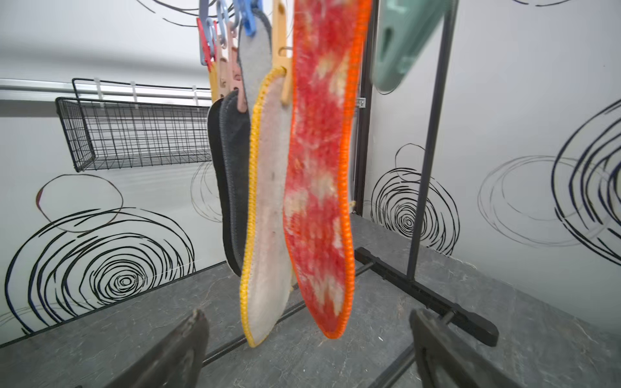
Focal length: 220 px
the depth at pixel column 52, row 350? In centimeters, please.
The depth is 37.9cm.
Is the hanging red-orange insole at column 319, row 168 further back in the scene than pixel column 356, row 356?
no
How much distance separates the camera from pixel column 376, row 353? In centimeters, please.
The depth is 36.4cm.
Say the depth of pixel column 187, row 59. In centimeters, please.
Close to 47.0cm.
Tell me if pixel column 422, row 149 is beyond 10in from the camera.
yes
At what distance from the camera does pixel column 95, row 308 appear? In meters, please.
Looks like 0.484m.
